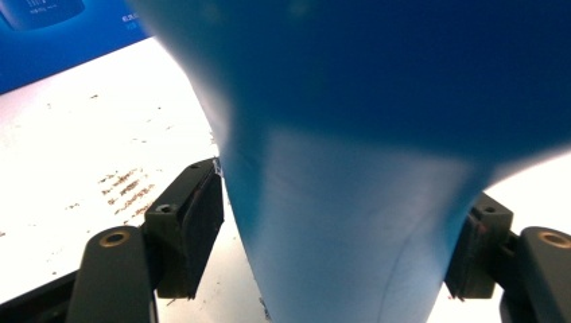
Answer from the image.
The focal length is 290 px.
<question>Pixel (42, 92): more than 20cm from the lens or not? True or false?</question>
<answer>true</answer>
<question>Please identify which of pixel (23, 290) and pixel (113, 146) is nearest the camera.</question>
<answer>pixel (23, 290)</answer>
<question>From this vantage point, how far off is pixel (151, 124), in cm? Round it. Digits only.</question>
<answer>24</answer>
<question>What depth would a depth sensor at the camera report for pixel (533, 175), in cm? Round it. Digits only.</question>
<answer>18</answer>
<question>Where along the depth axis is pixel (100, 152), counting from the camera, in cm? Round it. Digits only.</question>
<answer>22</answer>
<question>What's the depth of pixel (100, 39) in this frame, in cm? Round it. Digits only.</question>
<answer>32</answer>
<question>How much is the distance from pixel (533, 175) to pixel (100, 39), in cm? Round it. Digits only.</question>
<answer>41</answer>
